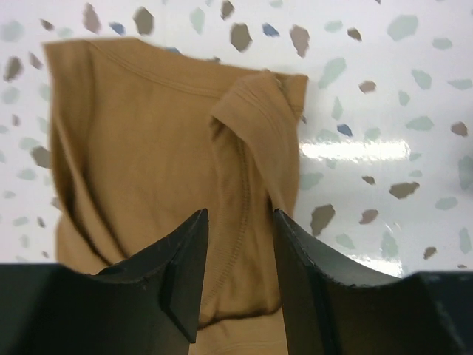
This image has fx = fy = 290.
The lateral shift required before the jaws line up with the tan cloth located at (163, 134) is 5.6 centimeters to the left.
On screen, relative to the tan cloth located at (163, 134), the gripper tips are lower.
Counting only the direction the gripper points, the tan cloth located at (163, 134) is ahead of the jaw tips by 7.9 centimeters.
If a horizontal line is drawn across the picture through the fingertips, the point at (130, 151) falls above it.
